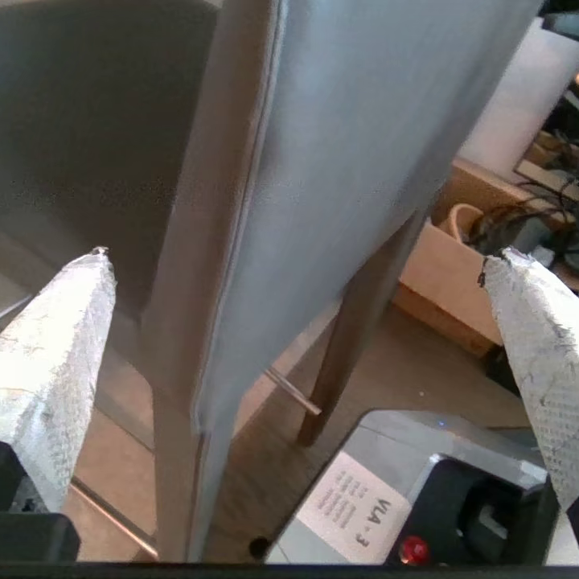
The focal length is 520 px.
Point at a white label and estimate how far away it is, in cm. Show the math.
Position in the image: (352, 511)
Endpoints: (317, 484), (393, 541)
Size in the image = sqrt((393 - 317)^2 + (541 - 484)^2) = 95 px
True size: about 9.9 cm
Depth = focal length * true size / size in the image = 520 * 9.9 / 95 = 54.2 cm
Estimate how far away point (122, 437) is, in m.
0.830
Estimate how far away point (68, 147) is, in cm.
35.6
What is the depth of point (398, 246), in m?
0.540
